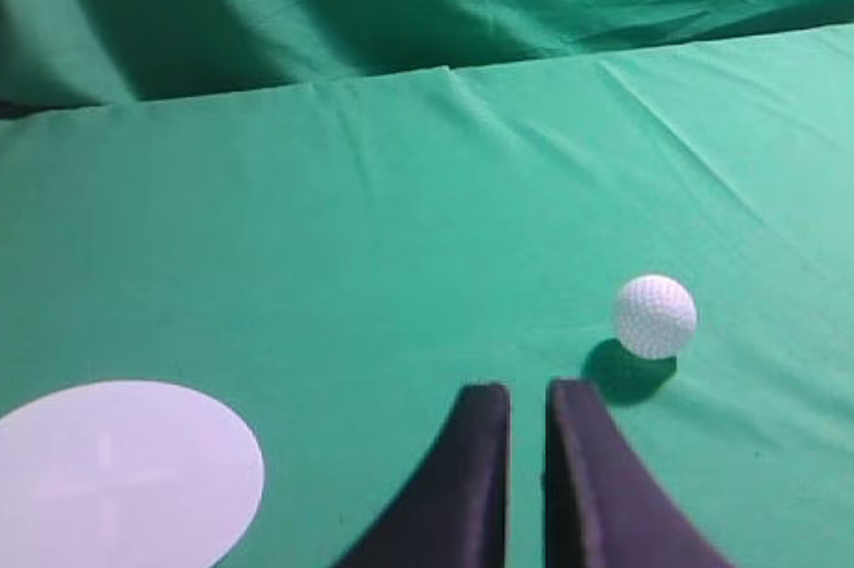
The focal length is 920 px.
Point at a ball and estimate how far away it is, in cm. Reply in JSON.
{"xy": [654, 307], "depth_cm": 42.3}
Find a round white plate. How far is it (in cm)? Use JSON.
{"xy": [94, 501], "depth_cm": 35.6}
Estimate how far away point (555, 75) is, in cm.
74.9
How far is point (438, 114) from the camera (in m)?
0.681
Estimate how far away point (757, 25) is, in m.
0.872
